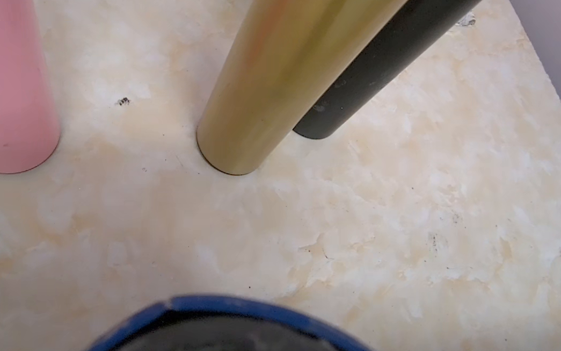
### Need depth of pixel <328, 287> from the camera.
0.307 m

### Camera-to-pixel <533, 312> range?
0.397 m

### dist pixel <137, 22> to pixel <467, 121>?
0.380 m

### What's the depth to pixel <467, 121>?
0.464 m

